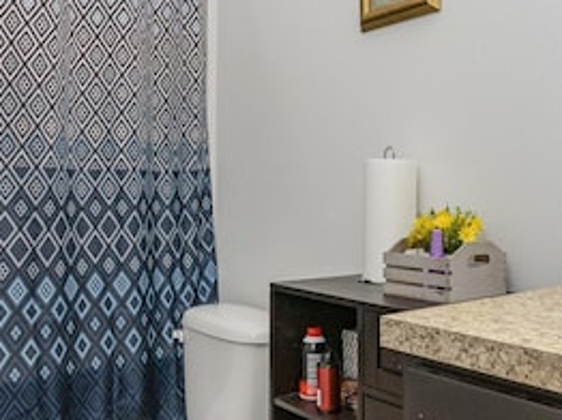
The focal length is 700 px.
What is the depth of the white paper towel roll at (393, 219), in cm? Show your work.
Endpoints: (385, 156), (383, 282)
Physical size ≈ 28.9 cm
Size in the image = sqrt((385 - 383)^2 + (282 - 156)^2) = 126 px
Depth = focal length * physical size / size in the image = 700 * 28.9 / 126 = 160.6 cm
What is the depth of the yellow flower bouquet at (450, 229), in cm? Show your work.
Endpoints: (410, 229), (483, 233)
Physical size ≈ 15.0 cm
Size in the image = sqrt((483 - 410)^2 + (233 - 229)^2) = 73 px
Depth = focal length * physical size / size in the image = 700 * 15.0 / 73 = 143.8 cm
